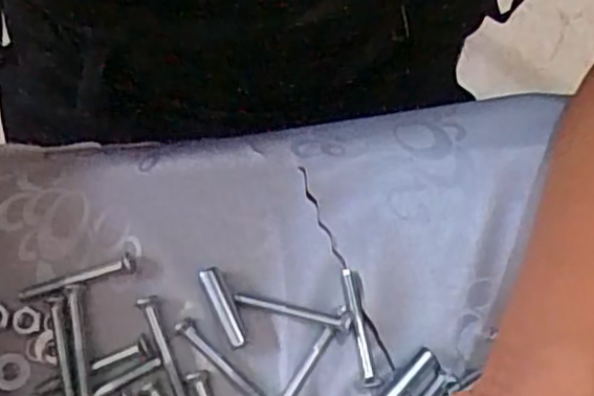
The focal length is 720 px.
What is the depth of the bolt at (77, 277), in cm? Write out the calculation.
Endpoints: (19, 299), (134, 260)
Physical size ≈ 5.8 cm
Apparent size = √((134 - 19)² + (299 - 260)²) = 121 px
Depth = focal length · physical size / apparent size = 720 · 5.8 / 121 = 34.5 cm
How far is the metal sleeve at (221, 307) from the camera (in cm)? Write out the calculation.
Endpoints: (206, 269), (243, 345)
Physical size ≈ 4.0 cm
Apparent size = √((243 - 206)² + (345 - 269)²) = 85 px
Depth = focal length · physical size / apparent size = 720 · 4.0 / 85 = 33.9 cm
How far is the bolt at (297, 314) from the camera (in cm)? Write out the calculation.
Endpoints: (233, 296), (348, 324)
Physical size ≈ 5.5 cm
Apparent size = √((348 - 233)² + (324 - 296)²) = 118 px
Depth = focal length · physical size / apparent size = 720 · 5.5 / 118 = 33.6 cm
